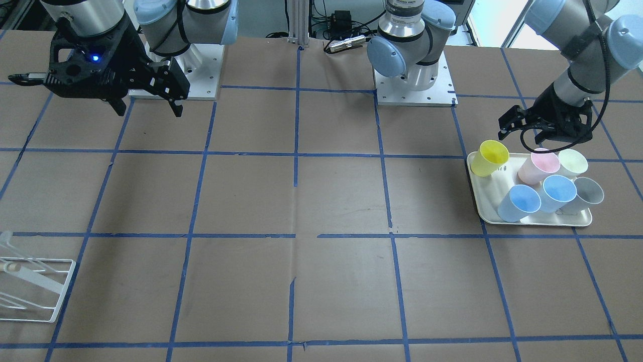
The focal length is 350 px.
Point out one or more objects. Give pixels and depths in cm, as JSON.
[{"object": "pale green plastic cup", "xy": [571, 163], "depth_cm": 93.9}, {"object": "grey plastic cup", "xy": [588, 192], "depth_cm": 89.4}, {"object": "white wire dish rack", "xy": [12, 268], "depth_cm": 61.4}]
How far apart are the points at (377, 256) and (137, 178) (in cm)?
64.3
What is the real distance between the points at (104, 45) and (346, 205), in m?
0.624
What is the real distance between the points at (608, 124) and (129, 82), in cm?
129.7
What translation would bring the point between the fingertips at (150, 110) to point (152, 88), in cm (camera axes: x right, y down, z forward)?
3.7, -1.8, -6.9
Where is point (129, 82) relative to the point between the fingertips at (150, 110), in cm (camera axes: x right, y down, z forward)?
1.2, -2.2, -8.4
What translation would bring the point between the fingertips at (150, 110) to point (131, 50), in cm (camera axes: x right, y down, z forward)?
3.8, -5.1, -12.5
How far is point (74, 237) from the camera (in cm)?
82.8
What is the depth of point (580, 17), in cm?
57.3
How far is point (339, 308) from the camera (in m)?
0.771
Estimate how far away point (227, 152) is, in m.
0.964
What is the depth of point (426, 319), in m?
0.771
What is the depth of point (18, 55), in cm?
110.4
